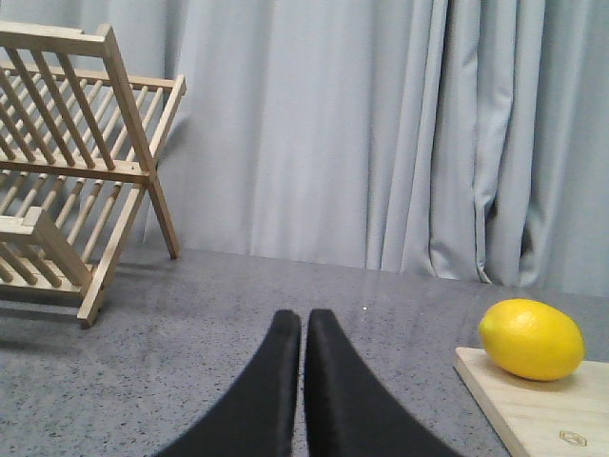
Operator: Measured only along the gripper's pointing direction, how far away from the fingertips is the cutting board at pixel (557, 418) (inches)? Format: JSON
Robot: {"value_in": 6.6}
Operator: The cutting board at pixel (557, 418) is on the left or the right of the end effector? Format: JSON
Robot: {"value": "right"}
